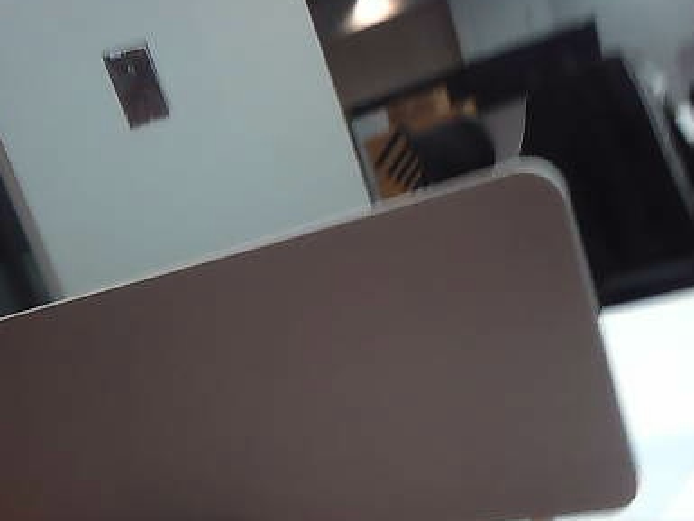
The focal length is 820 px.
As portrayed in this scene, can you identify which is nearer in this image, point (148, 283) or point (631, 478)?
point (631, 478)

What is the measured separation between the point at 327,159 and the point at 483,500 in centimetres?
185.1

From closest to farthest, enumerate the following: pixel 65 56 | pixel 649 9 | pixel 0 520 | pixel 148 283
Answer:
pixel 148 283
pixel 0 520
pixel 65 56
pixel 649 9

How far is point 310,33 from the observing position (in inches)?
96.73

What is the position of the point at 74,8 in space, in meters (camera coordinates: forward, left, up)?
(2.307, 0.735, 0.679)

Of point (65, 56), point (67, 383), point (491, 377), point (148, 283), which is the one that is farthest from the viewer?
point (65, 56)

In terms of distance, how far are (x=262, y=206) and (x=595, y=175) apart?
1.01m

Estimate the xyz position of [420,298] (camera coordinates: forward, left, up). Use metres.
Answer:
(0.726, -0.066, -0.034)

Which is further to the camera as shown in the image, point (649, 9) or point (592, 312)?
point (649, 9)

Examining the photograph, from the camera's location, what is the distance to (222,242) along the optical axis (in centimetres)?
246.6

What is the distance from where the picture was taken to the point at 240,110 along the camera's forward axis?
2.44 meters

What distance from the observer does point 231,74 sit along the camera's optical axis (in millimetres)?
2421

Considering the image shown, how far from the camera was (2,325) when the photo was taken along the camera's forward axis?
35.47 inches

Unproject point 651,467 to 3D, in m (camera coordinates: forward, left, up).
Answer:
(0.815, -0.310, -0.211)

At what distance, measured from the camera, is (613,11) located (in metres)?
4.27

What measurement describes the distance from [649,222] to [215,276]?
1.96 metres

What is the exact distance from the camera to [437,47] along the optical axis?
15.228 ft

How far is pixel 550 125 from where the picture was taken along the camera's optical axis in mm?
2506

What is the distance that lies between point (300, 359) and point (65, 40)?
71.77 inches

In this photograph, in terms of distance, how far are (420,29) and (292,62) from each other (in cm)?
236.8

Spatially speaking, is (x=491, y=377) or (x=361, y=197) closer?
(x=491, y=377)

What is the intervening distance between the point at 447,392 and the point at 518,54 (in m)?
3.90

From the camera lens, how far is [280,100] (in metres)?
2.46
